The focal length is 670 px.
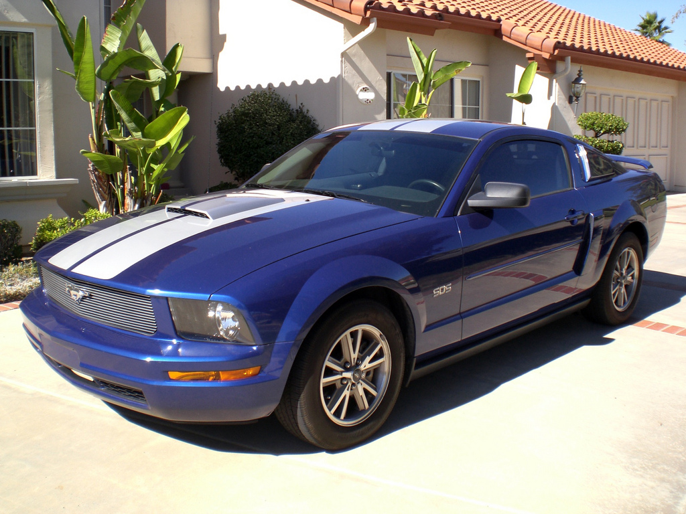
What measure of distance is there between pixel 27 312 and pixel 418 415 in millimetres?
2266

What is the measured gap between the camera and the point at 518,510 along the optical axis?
9.45ft

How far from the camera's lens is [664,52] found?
1788cm

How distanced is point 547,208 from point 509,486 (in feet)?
6.96

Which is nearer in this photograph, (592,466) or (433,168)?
(592,466)

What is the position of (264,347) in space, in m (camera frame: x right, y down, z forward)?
(-0.35, 0.40, 2.95)

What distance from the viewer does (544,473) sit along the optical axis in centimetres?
320

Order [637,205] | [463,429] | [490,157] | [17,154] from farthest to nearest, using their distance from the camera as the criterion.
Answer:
[17,154] > [637,205] > [490,157] > [463,429]

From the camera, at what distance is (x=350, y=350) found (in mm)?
3344

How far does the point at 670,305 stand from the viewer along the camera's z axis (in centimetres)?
629

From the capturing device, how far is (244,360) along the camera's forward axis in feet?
9.56

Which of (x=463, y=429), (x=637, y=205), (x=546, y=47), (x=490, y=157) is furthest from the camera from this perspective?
(x=546, y=47)

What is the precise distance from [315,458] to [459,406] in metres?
1.05

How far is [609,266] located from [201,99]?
384 inches

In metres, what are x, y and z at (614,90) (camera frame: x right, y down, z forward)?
(6.35, -3.89, 15.57)

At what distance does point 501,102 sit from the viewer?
44.4ft

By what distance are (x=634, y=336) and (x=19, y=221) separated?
22.8 ft

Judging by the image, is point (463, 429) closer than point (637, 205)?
Yes

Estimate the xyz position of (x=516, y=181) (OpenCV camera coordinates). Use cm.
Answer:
(116, -51, 448)

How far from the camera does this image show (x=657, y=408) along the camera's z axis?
3.95 metres

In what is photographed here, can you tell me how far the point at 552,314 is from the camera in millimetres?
4699

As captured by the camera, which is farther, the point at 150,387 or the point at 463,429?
the point at 463,429

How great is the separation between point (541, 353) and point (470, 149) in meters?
1.68
